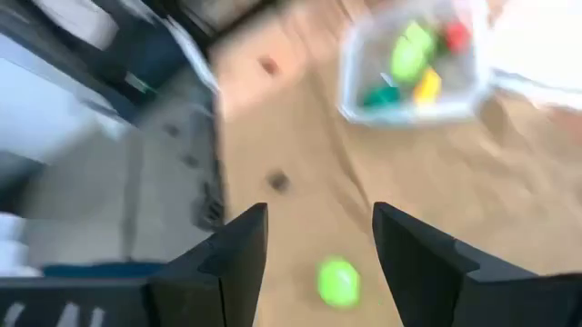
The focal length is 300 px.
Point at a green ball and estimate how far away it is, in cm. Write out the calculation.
Location: (338, 278)
Edges: (338, 258), (338, 307)
Span in the image = 307 - 258 = 49 px
Actual span ≈ 5.5 cm
Depth = focal length · actual span / span in the image = 300 · 5.5 / 49 = 33.7 cm
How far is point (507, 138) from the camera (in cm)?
33.5
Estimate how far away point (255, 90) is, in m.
0.586
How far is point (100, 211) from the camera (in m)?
2.364
